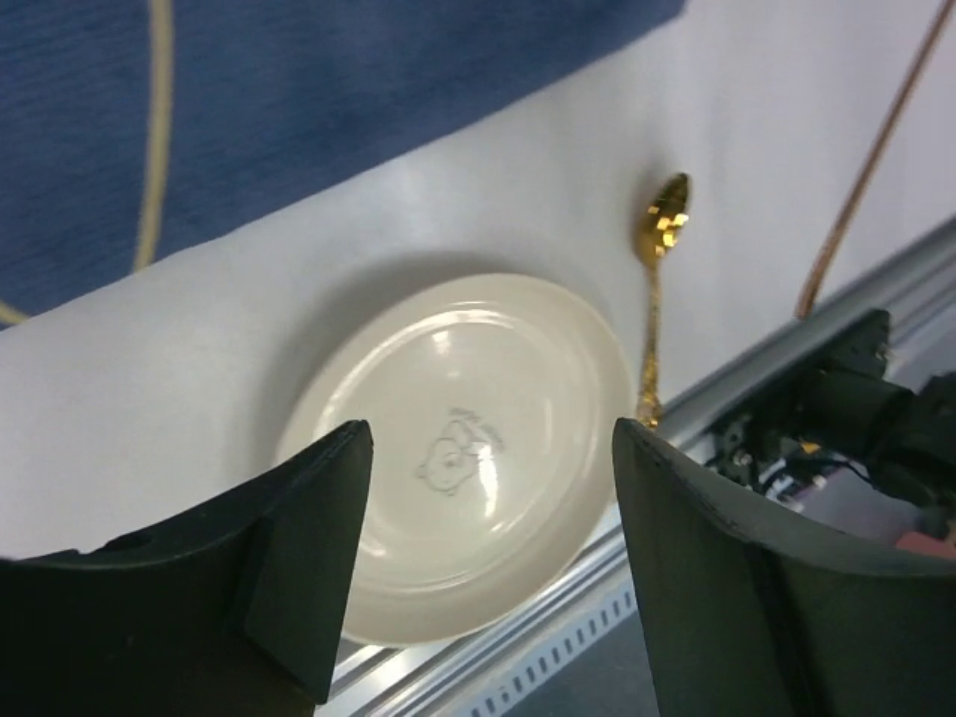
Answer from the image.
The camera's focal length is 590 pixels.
How far forward is the gold metal spoon at column 655, row 284, measured from the fingertips along where the gripper points?
Answer: Approximately 172 millimeters.
Compute the distance along the gripper's forward axis from the finger tips to the round cream ceramic plate at column 463, row 389.
Answer: Approximately 95 millimeters.
left shift needed to align gripper with the gold metal spoon at column 655, row 284? (Y/N)
Answer: N.
